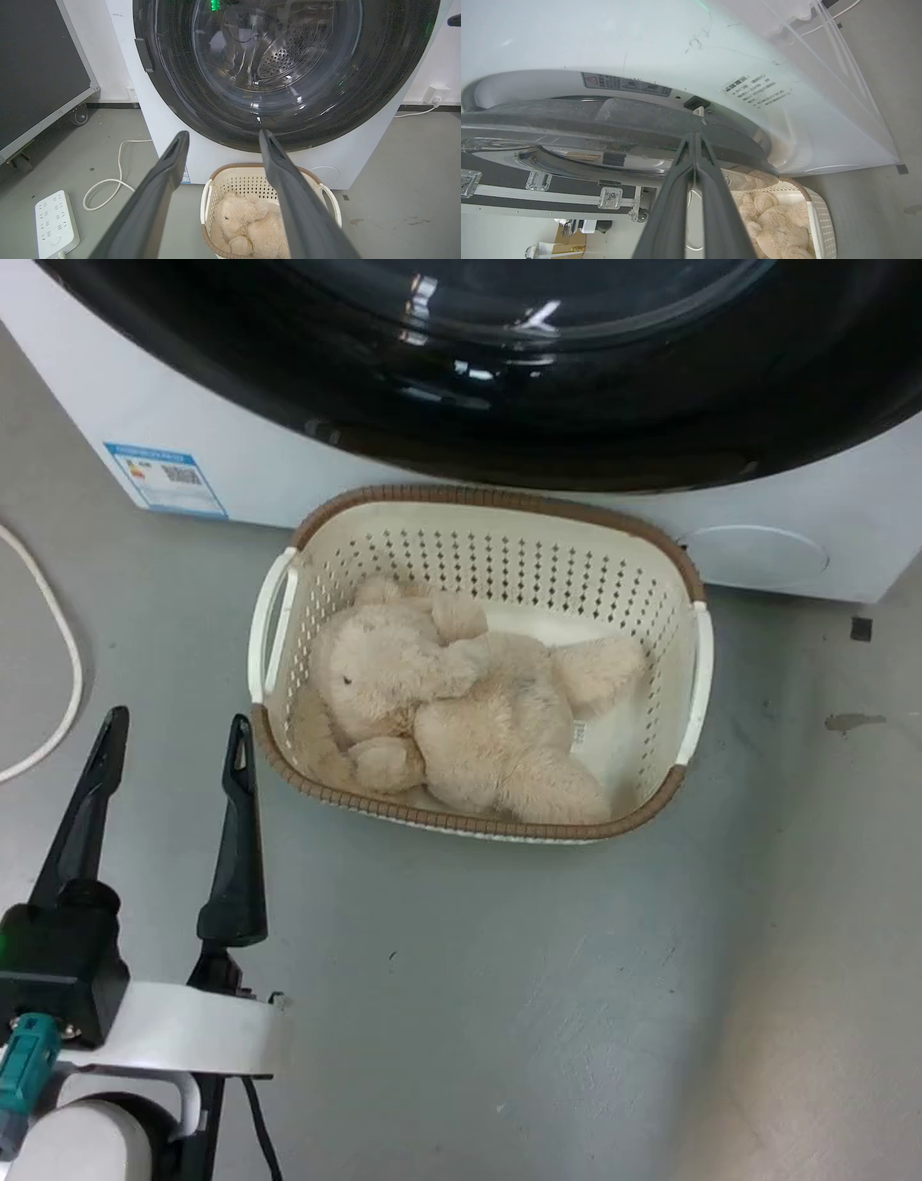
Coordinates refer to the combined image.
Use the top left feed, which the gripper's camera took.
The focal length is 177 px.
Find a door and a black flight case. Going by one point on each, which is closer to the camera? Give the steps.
Door: pixel (378, 90), depth ~ 31.2 cm
Black flight case: pixel (36, 53), depth ~ 69.7 cm
Depths: 31.2 < 69.7
Answer: door
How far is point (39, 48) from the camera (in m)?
0.705
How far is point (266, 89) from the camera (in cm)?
41.8
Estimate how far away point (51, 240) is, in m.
0.477
